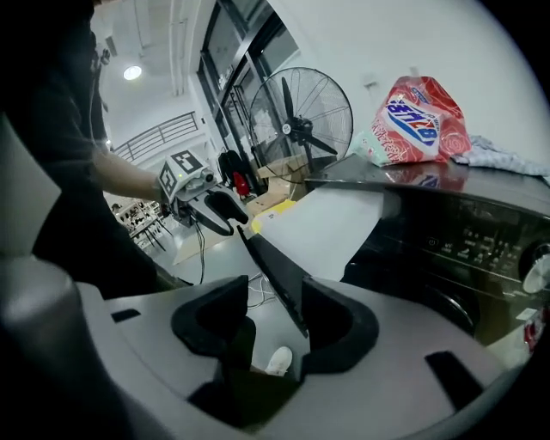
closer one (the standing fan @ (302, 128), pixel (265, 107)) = the standing fan @ (302, 128)
